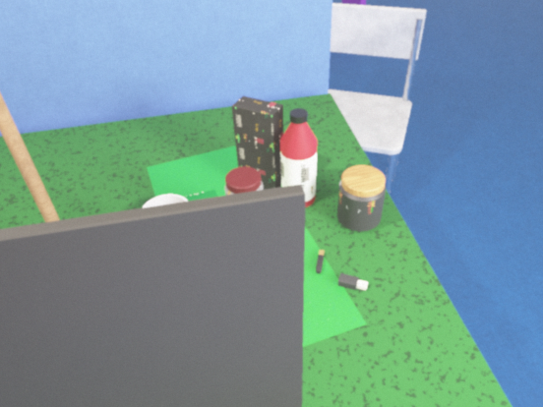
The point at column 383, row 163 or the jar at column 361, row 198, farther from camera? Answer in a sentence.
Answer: For the point at column 383, row 163 versus the jar at column 361, row 198, the deeper object is the point at column 383, row 163.
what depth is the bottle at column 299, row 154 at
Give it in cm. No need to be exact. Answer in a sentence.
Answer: The bottle at column 299, row 154 sits 82 cm from the camera.
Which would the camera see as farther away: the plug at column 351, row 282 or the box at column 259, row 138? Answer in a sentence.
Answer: Of the plug at column 351, row 282 and the box at column 259, row 138, the more distant from the viewpoint is the box.
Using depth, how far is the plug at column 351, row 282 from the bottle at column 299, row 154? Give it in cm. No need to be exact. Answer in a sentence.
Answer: The real-world distance between the plug at column 351, row 282 and the bottle at column 299, row 154 is approximately 23 cm.
